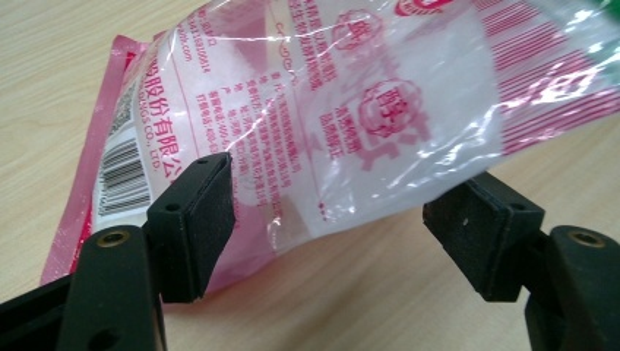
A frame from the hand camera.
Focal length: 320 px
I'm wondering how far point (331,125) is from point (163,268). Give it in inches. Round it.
around 2in
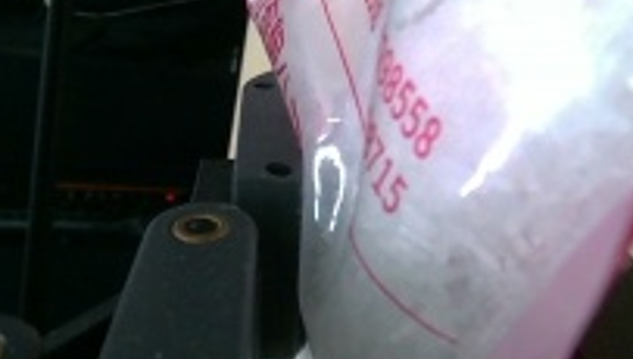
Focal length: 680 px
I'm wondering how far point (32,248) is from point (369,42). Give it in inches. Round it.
around 47in
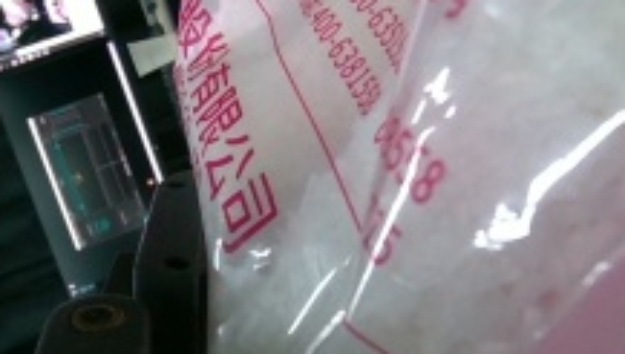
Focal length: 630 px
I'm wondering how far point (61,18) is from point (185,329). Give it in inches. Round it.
around 73in
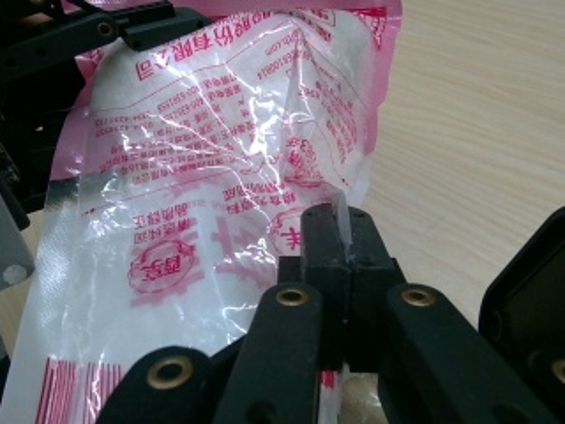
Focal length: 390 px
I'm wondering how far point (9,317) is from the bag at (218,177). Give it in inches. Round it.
around 10in
